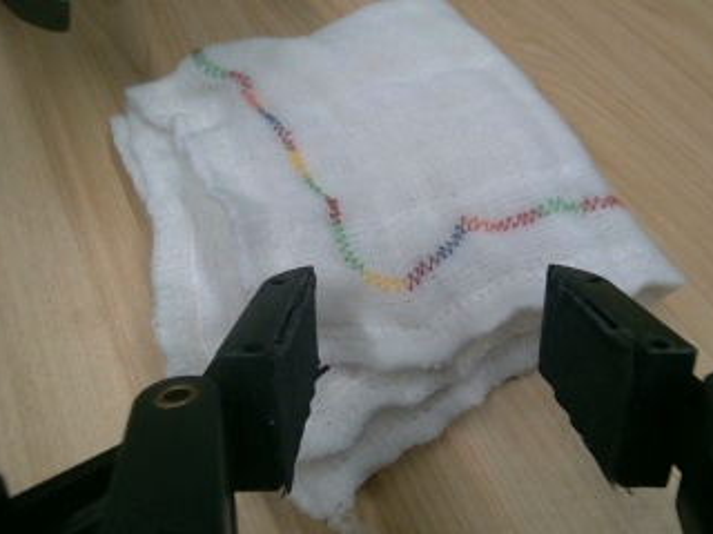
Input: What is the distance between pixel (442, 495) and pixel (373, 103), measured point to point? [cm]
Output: around 11.7 cm
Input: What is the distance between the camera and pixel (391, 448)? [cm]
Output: around 12.8 cm
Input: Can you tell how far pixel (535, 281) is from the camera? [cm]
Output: around 12.7 cm
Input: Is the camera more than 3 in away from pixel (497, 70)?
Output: yes
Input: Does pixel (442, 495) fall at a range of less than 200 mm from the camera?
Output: yes
